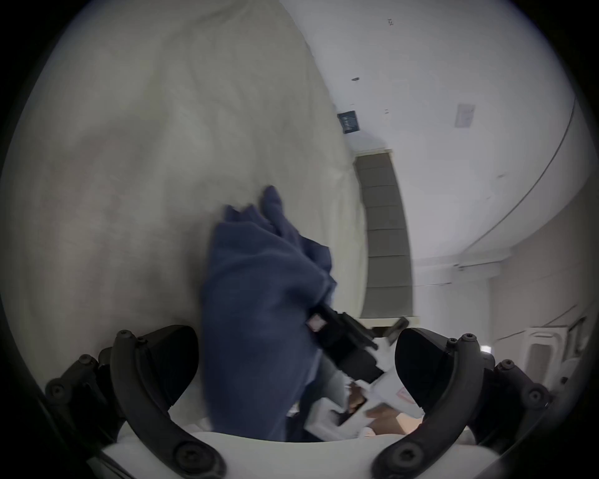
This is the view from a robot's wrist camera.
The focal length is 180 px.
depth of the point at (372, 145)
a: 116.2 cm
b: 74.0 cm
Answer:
a
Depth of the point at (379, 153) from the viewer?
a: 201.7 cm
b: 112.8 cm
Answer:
b
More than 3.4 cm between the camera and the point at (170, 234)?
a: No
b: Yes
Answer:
b
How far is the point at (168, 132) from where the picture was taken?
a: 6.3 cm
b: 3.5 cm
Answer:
a
